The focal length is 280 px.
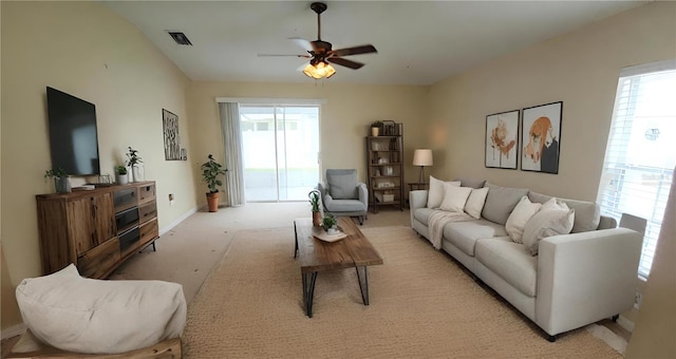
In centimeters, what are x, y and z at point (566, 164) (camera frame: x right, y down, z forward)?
(245, -16, 296)

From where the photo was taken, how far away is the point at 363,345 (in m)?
1.81

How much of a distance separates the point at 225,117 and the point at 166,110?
1316mm

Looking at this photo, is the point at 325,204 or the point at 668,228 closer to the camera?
the point at 668,228

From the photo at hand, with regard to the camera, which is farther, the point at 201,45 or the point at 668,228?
the point at 201,45

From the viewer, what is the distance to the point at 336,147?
593cm

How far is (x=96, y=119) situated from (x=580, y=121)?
4.85 m

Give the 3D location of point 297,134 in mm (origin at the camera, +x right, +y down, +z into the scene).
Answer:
(-888, -981, 6035)

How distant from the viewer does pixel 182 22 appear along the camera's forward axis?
307 centimetres

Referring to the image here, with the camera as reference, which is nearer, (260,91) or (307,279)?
(307,279)

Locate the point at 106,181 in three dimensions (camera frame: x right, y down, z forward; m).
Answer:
(-2.33, 0.02, 2.78)

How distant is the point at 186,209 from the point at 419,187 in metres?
4.55

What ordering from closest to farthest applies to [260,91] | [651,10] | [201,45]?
[651,10] < [201,45] < [260,91]

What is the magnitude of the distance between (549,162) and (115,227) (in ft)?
15.0

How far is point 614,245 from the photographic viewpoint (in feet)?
6.20

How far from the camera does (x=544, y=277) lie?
6.03 feet

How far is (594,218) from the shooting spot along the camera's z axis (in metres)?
2.19

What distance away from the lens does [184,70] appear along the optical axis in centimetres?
484

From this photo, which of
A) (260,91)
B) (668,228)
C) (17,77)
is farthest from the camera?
(260,91)

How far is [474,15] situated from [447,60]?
1463 millimetres

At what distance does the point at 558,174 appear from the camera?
3.06 metres

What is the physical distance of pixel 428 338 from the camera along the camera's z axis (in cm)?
187

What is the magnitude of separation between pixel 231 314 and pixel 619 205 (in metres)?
3.44
